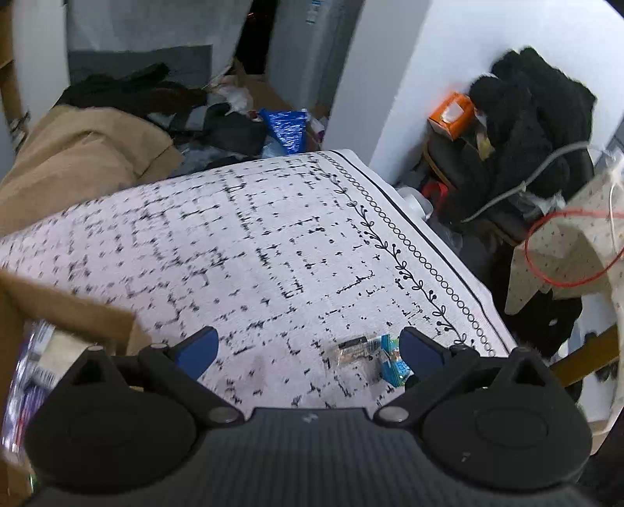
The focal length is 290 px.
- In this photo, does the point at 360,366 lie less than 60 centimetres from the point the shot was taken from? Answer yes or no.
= yes
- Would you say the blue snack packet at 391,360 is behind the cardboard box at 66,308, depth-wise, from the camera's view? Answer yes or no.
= yes
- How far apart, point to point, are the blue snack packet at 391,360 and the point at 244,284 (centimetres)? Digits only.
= 16.0
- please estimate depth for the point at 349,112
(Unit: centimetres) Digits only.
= 80.1
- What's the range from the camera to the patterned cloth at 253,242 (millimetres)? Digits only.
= 324
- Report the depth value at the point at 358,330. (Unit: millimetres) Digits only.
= 284
